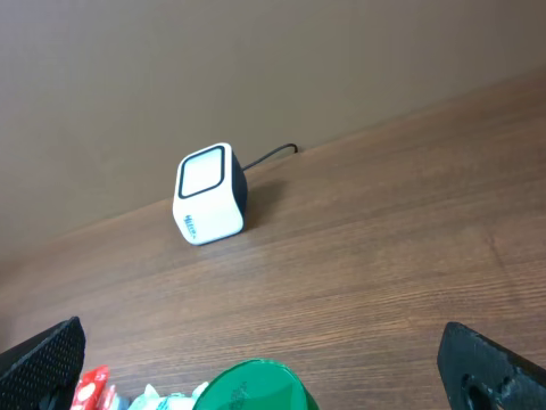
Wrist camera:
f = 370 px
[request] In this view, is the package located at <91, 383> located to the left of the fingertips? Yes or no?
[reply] yes
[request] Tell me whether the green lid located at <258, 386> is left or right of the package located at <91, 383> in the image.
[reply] right
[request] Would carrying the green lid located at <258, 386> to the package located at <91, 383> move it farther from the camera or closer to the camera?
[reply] farther
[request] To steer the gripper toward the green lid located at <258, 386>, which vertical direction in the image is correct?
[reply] down
